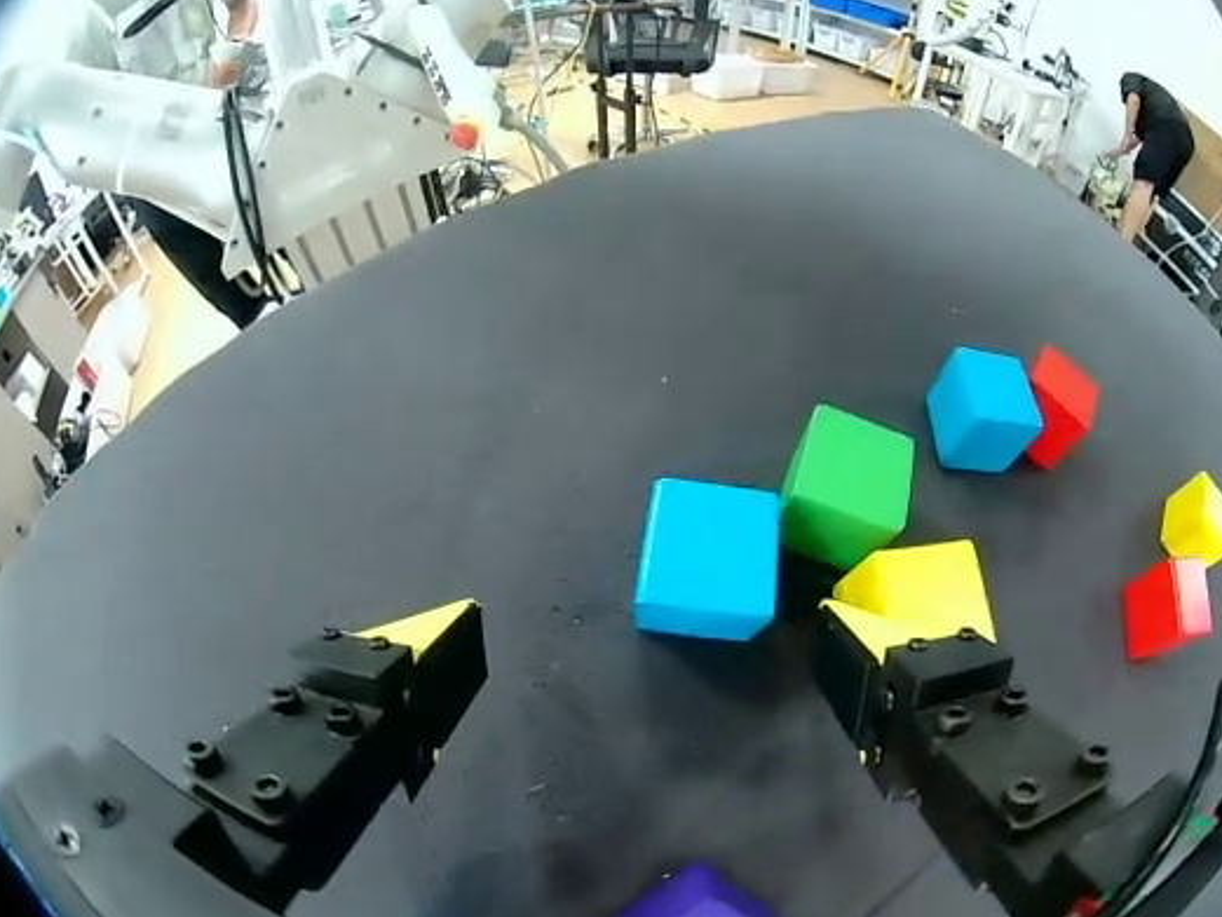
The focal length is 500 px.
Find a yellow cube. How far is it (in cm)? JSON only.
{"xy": [915, 587], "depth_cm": 10.0}
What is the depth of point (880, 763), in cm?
6.5
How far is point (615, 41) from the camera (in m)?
1.240
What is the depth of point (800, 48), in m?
3.146
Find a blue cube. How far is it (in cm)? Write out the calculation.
Position in the image: (704, 559)
Opposite edges: (641, 553), (778, 570)
Apparent size = sqrt((778 - 641)**2 + (570 - 553)**2) = 138 px
Actual size ~ 3.1 cm
Depth = focal length * actual size / apparent size = 500 * 3.1 / 138 = 11.2 cm
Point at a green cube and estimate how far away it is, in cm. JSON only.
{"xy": [845, 486], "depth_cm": 11.5}
